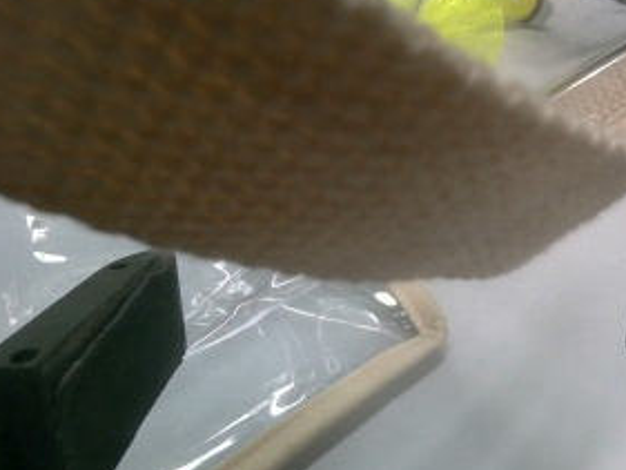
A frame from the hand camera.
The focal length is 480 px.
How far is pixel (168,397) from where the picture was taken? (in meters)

About 0.141 meters from the camera.

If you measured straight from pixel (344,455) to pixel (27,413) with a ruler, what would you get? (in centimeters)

About 9.8 centimeters, straight-line.

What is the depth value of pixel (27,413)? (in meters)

0.057 meters, roughly.

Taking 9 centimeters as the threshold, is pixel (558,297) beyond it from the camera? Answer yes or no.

Yes.

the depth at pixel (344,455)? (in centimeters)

It's about 13.5 centimeters away.

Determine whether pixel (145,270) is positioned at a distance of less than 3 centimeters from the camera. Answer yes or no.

No.

